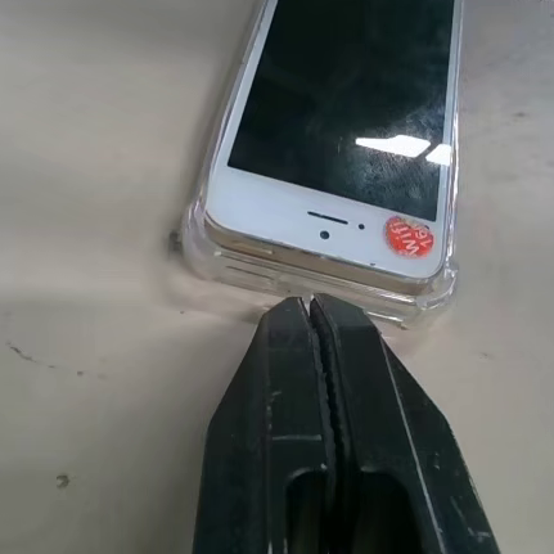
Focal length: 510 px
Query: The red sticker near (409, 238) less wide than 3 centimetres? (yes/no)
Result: Yes
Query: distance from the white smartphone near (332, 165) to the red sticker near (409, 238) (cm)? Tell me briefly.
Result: distance from the white smartphone near (332, 165) to the red sticker near (409, 238) is roughly 2.5 centimetres
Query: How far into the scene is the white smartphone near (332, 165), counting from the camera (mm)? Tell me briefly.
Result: The distance between the lens and the white smartphone near (332, 165) is 120 millimetres.
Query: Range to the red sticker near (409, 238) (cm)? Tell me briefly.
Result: The estimated depth of the red sticker near (409, 238) from the camera is 11.5 centimetres.
